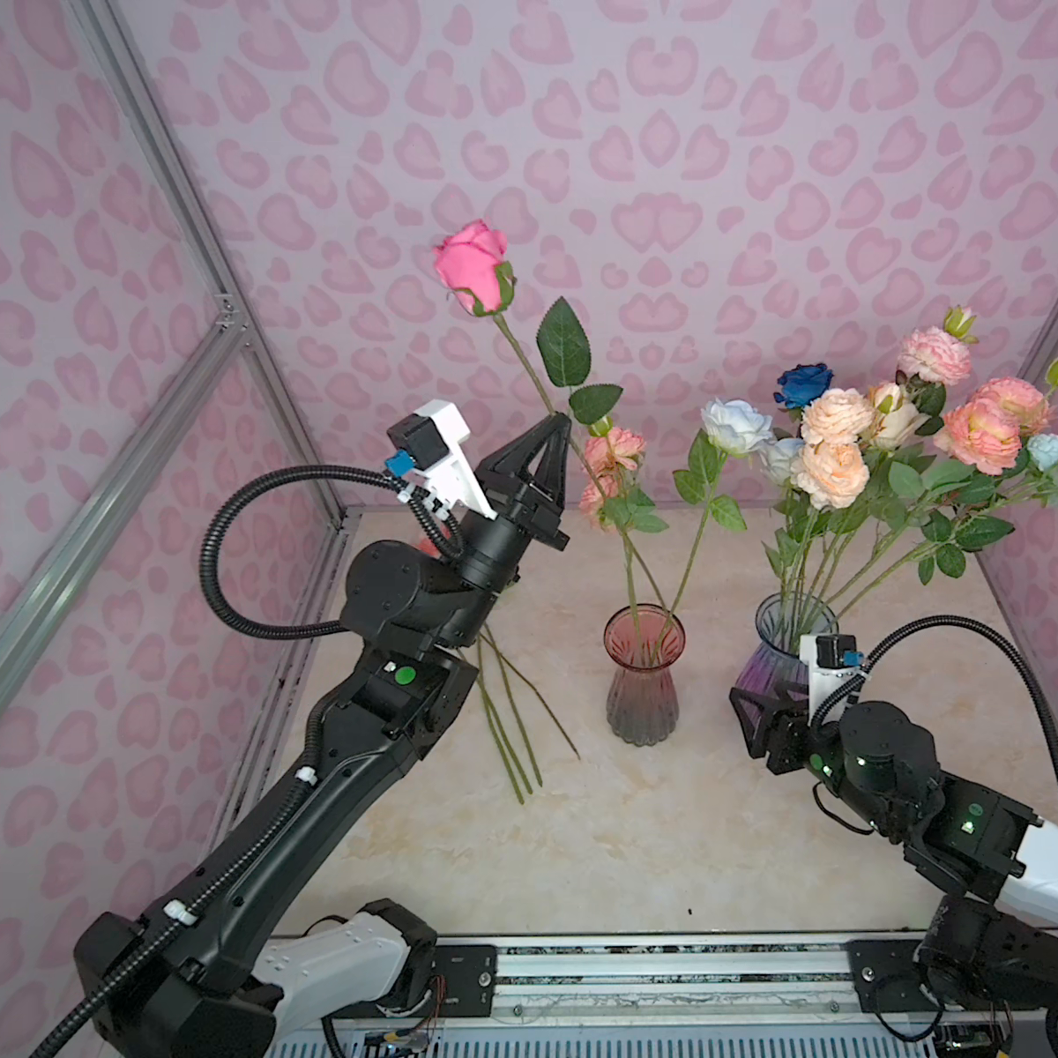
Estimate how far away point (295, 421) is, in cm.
109.3
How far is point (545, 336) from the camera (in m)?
0.493
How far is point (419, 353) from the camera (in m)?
1.030
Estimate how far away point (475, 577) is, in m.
0.511
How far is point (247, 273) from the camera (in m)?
0.926
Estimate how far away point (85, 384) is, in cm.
71.1
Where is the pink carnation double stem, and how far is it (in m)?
(928, 358), 0.676 m
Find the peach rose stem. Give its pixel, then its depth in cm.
(831, 473), 66.6 cm
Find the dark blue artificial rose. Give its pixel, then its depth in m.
(798, 386), 0.761 m
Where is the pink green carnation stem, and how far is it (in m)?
(993, 432), 0.605 m
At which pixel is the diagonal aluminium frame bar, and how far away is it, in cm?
(218, 347), 88.6 cm
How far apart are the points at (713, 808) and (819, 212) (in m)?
0.807
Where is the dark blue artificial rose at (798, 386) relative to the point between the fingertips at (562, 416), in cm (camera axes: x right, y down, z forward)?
25.4, -8.2, 21.4
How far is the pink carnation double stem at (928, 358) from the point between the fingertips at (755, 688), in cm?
39.4
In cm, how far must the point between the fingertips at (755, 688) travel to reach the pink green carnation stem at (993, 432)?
35.2
